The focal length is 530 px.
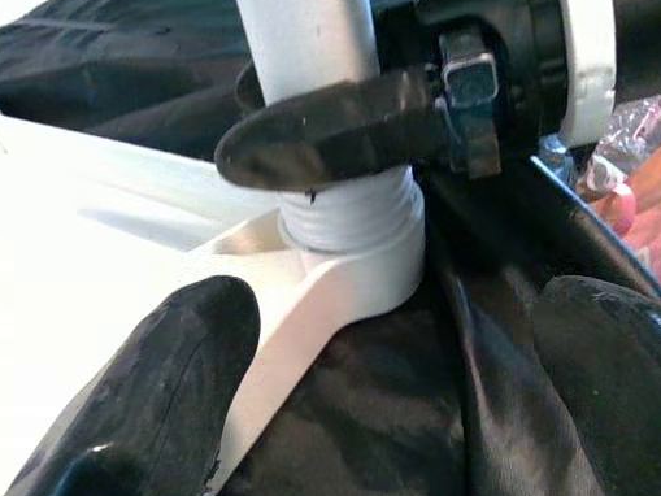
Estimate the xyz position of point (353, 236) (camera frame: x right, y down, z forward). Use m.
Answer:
(0.007, -0.003, 0.165)

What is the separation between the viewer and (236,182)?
0.15 meters

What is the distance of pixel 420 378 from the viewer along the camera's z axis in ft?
0.54

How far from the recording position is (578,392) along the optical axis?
0.08 m

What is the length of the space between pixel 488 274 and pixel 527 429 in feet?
0.18

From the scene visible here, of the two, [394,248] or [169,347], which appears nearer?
[169,347]

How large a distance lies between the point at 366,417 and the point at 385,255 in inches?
1.99

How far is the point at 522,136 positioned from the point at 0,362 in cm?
19.7

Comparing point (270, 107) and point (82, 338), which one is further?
point (82, 338)

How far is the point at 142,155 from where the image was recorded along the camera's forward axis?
241 mm

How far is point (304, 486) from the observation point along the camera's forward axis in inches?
5.81

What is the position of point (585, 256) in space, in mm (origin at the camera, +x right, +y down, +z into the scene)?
(75, 3, 153)

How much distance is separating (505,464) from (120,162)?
0.21 meters

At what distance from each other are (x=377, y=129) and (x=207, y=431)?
81 mm

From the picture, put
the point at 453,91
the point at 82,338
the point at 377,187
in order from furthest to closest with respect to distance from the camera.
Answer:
the point at 82,338 → the point at 377,187 → the point at 453,91

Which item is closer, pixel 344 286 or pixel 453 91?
pixel 453 91

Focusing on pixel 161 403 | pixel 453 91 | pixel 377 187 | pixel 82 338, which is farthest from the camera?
pixel 82 338

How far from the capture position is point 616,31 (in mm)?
120

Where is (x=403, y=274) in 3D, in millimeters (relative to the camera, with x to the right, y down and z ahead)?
(25, 9, 178)

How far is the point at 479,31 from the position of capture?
123mm

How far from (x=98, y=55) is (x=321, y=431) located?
1.308 feet

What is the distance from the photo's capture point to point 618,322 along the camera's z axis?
0.07 meters

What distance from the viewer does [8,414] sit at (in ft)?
0.59
